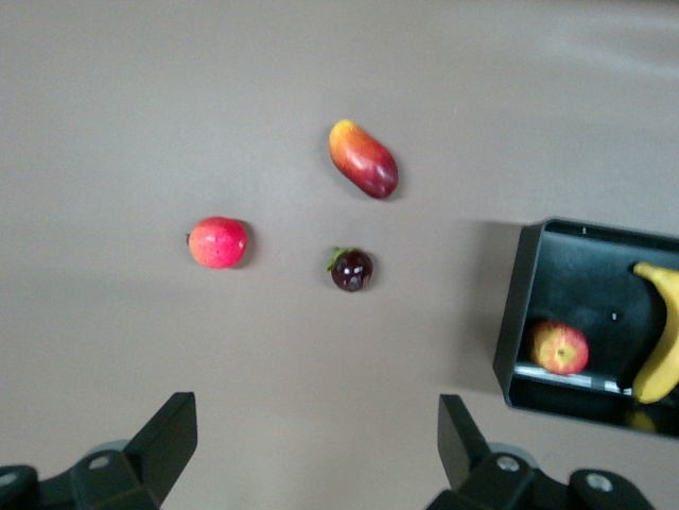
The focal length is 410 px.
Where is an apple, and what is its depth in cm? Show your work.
Pixel: (559, 350)
Endpoints: (558, 322), (558, 373)
Apparent size = 373 - 322 = 51 px
Actual size ≈ 6.7 cm
Distance = focal length · actual size / apparent size = 410 · 6.7 / 51 = 53.9 cm
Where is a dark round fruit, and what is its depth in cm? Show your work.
Pixel: (350, 268)
Endpoints: (342, 288), (359, 249)
Apparent size = √((359 - 342)² + (288 - 249)²) = 43 px
Actual size ≈ 6.0 cm
Distance = focal length · actual size / apparent size = 410 · 6.0 / 43 = 57.2 cm
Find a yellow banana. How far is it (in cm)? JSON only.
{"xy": [656, 379], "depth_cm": 54.4}
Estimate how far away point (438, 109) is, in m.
0.58
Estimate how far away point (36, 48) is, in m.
0.64
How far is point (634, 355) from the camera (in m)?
0.59
